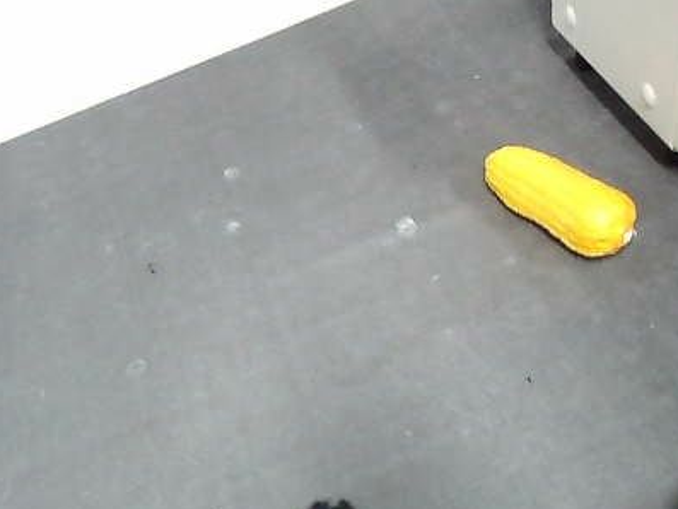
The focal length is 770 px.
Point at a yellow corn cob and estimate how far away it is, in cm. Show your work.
Location: (581, 210)
Edge pixels: (544, 228), (574, 168)
Span in pixels = √((574 − 544)² + (228 − 168)²) = 67 px
True span ≈ 4.5 cm
Distance from the camera = focal length × true span / span in pixels = 770 × 4.5 / 67 = 51.7 cm
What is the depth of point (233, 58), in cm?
80.3
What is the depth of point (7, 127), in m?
0.800
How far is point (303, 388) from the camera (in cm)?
53.0
